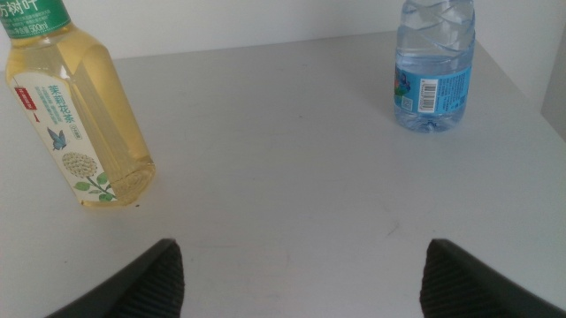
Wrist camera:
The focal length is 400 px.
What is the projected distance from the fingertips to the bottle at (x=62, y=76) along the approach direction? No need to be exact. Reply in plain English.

Around 17 cm forward.

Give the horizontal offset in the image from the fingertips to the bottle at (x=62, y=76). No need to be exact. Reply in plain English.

16 cm to the left to line up with the bottle at (x=62, y=76).

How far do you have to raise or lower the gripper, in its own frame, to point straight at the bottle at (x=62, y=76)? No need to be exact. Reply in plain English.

Approximately 3 cm up.

